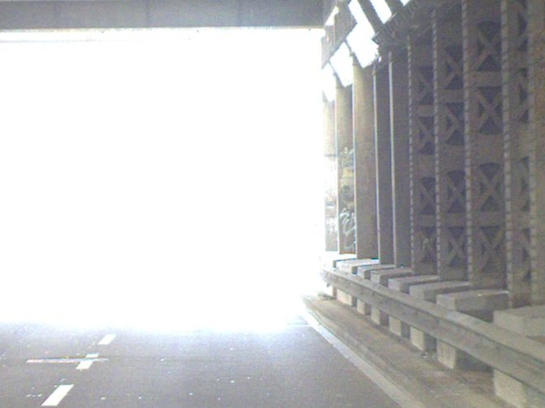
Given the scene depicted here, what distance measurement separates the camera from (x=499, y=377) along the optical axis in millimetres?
23306

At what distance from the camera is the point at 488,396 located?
68.1 ft

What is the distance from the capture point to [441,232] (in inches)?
1327

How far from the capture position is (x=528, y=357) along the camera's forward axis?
1987 centimetres

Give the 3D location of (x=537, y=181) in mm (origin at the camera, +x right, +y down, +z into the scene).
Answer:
(2185, -188, 23256)

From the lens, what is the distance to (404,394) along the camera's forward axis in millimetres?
23823

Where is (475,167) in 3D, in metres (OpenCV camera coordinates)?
(2.17, -0.38, 30.15)

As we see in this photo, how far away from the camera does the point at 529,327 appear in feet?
65.5

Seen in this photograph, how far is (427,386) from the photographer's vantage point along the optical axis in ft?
79.6

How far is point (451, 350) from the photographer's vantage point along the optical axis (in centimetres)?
2756

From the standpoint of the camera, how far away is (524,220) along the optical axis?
26.8m

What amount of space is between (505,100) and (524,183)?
2.64 feet

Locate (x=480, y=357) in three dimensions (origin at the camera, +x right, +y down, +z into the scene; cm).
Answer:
(178, 131, 2411)
